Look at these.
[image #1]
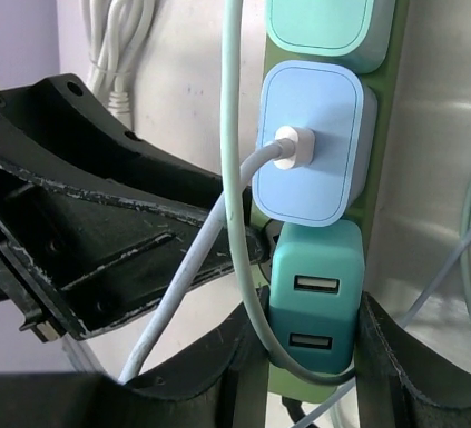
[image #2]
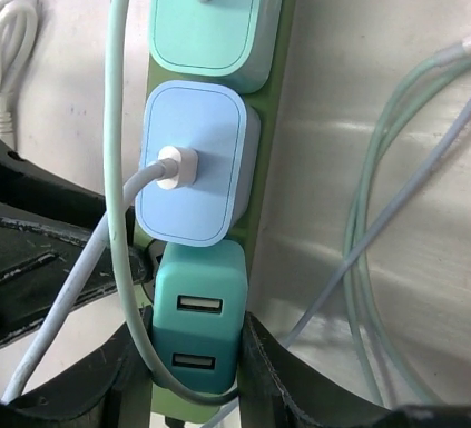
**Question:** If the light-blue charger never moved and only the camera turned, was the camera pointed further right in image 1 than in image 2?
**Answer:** no

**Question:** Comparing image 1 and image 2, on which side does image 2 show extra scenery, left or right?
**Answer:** right

